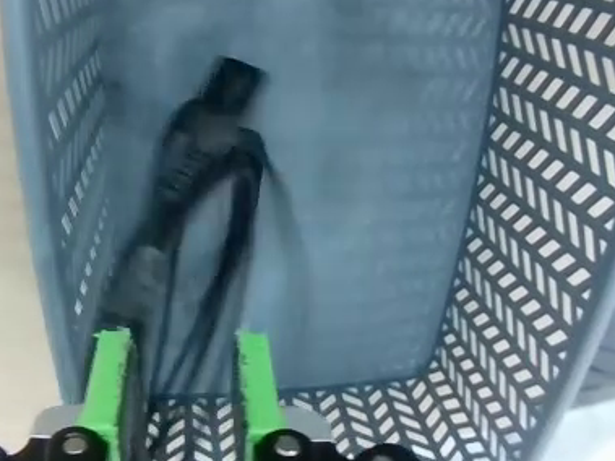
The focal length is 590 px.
### What's farther from the viewpoint: point column 77, row 203 or point column 508, row 281? Answer in a sentence.
The farther one is point column 508, row 281.

### How far does point column 536, row 307 lie from the point of view of this shot? Answer in a sentence.
It's roughly 27.5 centimetres from the lens.

### which is deeper point column 500, row 267 or point column 52, row 215
Answer in a sentence.
Point column 500, row 267 is more distant.

### how far away is point column 81, row 12 from the camera in this shot
Answer in a sentence.
I'd estimate 20.0 centimetres.

